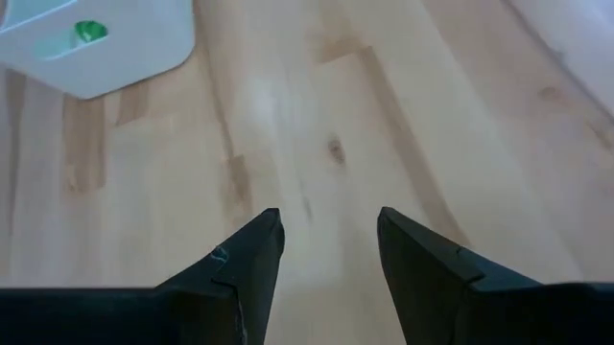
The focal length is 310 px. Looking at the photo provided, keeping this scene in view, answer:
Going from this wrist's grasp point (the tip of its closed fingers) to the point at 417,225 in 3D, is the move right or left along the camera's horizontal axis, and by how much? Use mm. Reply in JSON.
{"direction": "right", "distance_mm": 22}

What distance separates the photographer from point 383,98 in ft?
0.670

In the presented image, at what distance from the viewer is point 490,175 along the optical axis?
0.173m

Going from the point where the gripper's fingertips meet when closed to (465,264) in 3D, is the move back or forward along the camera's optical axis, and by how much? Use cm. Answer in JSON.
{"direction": "back", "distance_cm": 4.3}

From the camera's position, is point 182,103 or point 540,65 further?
point 182,103

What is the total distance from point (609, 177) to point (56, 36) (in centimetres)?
33.9

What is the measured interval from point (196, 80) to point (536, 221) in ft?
0.804

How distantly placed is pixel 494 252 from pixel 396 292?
100 mm

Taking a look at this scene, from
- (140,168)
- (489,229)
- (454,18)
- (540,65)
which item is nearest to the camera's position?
(489,229)

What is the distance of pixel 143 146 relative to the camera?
0.239 metres

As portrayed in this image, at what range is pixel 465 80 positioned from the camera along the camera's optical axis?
19.5 cm

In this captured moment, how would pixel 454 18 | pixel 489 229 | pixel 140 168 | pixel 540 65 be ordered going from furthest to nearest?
pixel 140 168, pixel 454 18, pixel 540 65, pixel 489 229

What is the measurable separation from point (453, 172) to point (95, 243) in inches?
9.54

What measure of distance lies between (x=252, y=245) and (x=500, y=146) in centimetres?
16.4

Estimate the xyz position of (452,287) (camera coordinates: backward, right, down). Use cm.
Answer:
(-6.4, 3.0, 2.4)

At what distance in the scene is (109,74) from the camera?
24.6 cm

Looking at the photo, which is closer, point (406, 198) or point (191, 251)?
point (406, 198)

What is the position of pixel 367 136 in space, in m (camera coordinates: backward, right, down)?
(-0.198, 0.040, -0.022)

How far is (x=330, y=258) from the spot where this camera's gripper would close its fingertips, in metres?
0.076

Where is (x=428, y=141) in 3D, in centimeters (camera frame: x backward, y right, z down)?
(-18.8, 7.4, -1.8)

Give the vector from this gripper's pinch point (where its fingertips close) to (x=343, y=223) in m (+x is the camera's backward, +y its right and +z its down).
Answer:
(-0.074, 0.012, 0.013)

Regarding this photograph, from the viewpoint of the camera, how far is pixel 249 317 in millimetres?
66

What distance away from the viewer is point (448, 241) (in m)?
0.079

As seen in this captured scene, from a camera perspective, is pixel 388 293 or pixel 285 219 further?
pixel 285 219

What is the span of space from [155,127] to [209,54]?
0.242 feet

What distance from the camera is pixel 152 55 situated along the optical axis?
0.238m

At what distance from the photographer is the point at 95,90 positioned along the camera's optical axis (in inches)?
10.19
